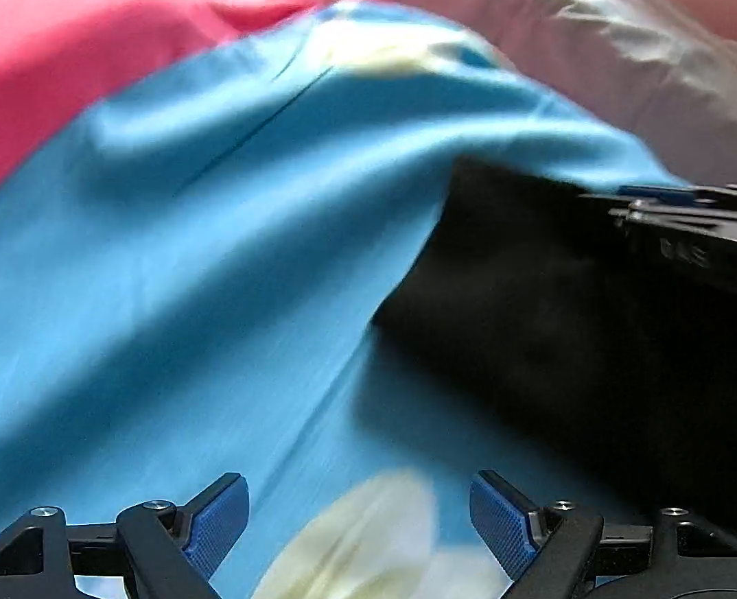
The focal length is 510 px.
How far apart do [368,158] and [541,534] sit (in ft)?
0.70

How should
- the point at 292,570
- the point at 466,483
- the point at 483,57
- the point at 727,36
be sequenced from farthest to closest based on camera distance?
1. the point at 727,36
2. the point at 483,57
3. the point at 466,483
4. the point at 292,570

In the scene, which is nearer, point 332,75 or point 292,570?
point 292,570

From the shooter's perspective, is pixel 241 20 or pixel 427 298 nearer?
pixel 427 298

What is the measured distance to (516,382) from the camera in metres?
0.21

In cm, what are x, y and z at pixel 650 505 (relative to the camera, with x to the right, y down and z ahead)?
(12.8, 8.9, 19.2)

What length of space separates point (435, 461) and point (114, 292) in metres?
0.15

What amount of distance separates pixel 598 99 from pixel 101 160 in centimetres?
68.7

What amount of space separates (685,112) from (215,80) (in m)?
0.67

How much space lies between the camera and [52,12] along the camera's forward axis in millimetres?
227

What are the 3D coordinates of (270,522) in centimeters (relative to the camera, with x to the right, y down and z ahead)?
(-3.6, 8.0, 17.1)

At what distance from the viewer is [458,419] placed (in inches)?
8.10

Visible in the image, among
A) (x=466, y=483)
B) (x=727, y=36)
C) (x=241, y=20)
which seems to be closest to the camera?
(x=466, y=483)

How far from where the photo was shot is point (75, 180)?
0.22 metres

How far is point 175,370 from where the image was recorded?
0.20 meters

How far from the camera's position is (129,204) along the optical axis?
0.747ft

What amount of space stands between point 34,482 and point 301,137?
21.4 centimetres

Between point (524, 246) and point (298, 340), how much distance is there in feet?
0.39

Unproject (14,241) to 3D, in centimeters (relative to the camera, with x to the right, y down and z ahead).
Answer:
(-16.3, -3.2, 19.5)

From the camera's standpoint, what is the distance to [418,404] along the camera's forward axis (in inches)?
8.17

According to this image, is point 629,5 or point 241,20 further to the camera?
point 629,5

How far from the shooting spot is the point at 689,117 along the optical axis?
61.5 cm

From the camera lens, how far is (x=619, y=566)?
0.08 meters
